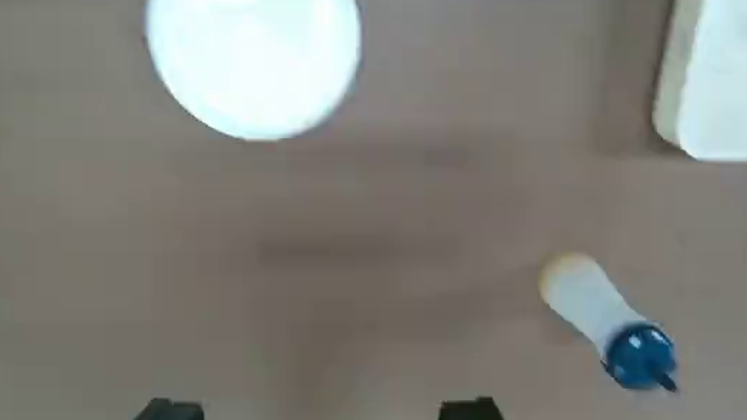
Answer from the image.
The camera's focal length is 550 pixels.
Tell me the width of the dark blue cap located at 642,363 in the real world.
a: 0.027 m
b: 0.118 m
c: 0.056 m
c
